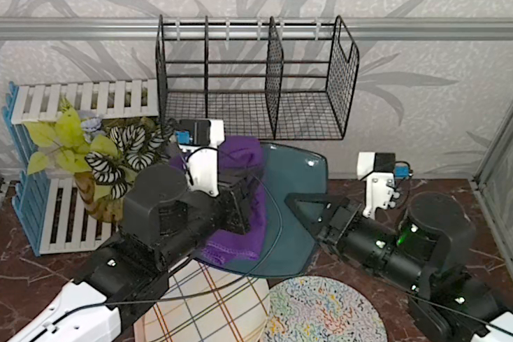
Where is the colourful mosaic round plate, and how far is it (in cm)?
(326, 339), 95.9 cm
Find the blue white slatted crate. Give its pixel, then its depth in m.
(46, 207), 1.152 m
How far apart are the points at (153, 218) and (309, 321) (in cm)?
56.8
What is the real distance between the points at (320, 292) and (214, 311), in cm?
22.5
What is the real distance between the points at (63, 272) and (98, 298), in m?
0.59
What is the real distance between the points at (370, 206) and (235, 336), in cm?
37.9
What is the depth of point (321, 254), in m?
0.67
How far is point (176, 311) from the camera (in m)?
0.98
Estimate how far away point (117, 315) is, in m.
0.52
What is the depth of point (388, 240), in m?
0.61
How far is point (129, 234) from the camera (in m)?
0.55
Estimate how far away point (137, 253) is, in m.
0.57
